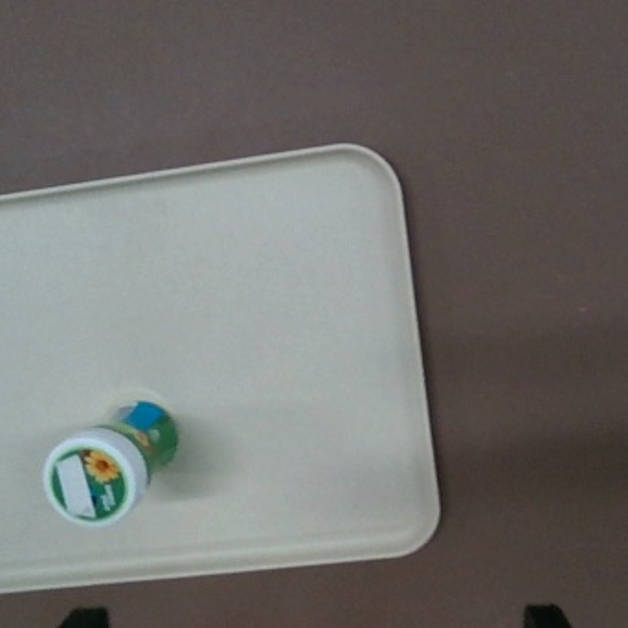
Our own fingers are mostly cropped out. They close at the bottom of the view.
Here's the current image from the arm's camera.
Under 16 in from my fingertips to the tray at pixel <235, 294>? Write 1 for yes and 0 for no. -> 1
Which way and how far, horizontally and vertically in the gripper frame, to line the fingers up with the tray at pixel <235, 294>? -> 2.9 in left, 2.4 in up
